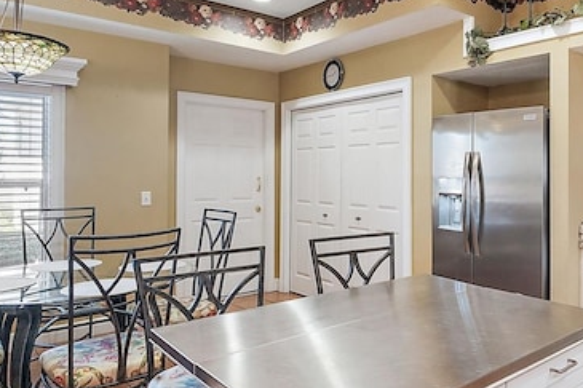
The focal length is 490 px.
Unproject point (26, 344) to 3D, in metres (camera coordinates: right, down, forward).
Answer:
(-1.25, 0.72, 2.66)

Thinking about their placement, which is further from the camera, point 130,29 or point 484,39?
point 130,29

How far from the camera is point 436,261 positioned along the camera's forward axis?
3.66 meters

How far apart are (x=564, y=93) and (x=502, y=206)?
2.74 ft

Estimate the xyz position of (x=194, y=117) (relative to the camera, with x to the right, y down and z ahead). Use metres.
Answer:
(-0.94, -0.77, 5.17)

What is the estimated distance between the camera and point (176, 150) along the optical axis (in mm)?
5060

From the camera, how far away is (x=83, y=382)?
2.36 meters

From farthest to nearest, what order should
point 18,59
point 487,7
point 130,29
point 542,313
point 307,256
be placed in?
point 307,256 → point 130,29 → point 487,7 → point 18,59 → point 542,313

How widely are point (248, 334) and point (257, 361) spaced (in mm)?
237

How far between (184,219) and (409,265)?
2.32 m

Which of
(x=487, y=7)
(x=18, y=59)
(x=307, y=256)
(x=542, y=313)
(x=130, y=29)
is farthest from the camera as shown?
(x=307, y=256)

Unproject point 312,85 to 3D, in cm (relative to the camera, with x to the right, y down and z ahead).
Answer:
(24, -112, 510)

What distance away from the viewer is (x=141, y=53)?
450 centimetres

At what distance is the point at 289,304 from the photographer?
1894 mm

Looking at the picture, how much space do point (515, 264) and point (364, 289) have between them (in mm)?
1583

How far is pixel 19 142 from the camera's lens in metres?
4.13

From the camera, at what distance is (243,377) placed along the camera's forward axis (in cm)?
122

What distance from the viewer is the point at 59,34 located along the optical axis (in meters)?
4.15

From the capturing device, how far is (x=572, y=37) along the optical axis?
283 cm

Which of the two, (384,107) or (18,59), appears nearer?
(18,59)

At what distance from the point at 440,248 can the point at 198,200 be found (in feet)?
8.54

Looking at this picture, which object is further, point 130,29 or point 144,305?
point 130,29

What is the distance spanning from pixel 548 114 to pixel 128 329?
2679mm
